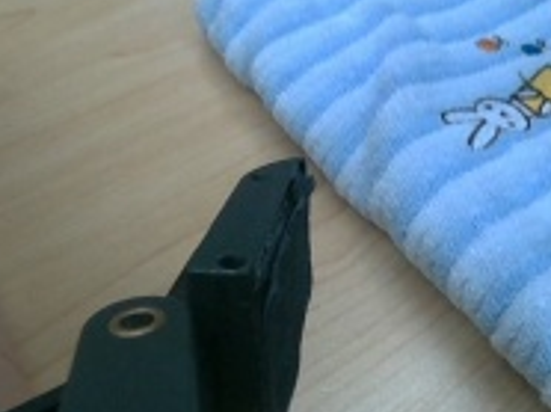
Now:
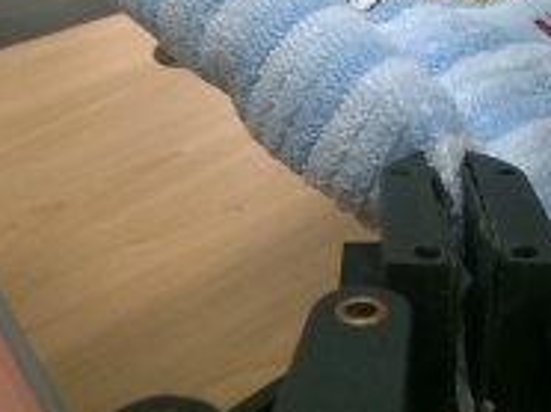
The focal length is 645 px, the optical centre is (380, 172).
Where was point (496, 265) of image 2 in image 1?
on the gripper
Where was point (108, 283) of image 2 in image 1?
[79, 102]
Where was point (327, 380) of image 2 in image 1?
on the gripper
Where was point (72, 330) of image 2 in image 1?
[31, 158]
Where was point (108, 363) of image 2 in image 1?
[72, 198]
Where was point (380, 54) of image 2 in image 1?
moved
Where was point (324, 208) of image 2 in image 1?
hidden
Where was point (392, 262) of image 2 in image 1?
on the gripper
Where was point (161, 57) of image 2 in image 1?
out of view
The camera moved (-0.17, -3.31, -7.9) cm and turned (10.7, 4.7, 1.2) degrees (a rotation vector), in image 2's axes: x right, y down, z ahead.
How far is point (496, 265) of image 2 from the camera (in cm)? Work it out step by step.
In image 1: it moves with the camera, so can't triangulate
Depth by eye ≈ 7.9 cm
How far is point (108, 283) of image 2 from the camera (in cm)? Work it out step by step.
In image 1: (79, 102)
Lens distortion: small
Without the rotation = (79, 102) rotated by (-10.7, -4.7, -1.2) degrees = (12, 230)
Shift in x = 12 - 108 = -96 px
Pixels from centre = 12 - 380 = -368 px
Depth = (focal length · move right - pixels from centre · move ahead) / shift = (645 · (-0.17) - (-368) · (-7.9)) / (-96) = (-109.65 - 2907.2) / (-96) = -3016.85 / (-96) = 31.4 cm
